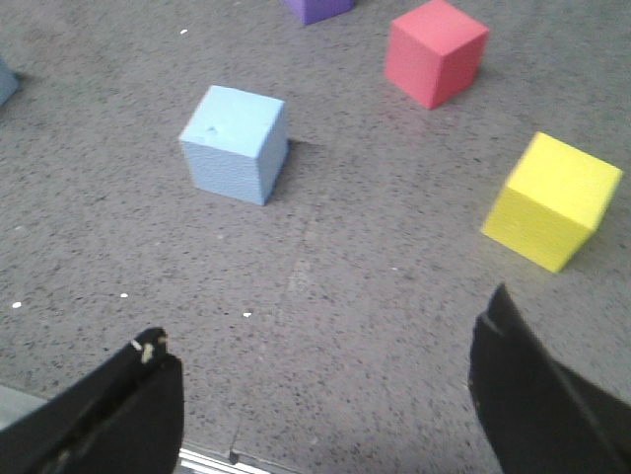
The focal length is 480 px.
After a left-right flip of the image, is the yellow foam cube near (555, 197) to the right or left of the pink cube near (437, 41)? Left.
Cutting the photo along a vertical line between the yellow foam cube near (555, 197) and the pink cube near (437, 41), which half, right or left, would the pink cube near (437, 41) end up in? Left.
